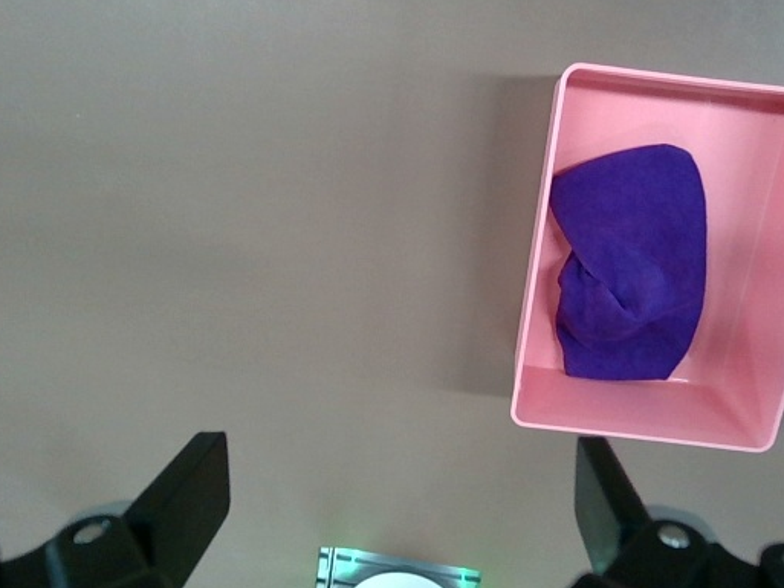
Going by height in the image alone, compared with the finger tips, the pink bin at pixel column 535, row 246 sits higher.
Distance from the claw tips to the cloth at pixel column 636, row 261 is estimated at 0.435 metres.
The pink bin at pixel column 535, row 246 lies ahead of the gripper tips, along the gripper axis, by 0.358 metres.
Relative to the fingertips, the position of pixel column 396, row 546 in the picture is lower.
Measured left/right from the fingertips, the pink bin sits 0.092 metres to the right.
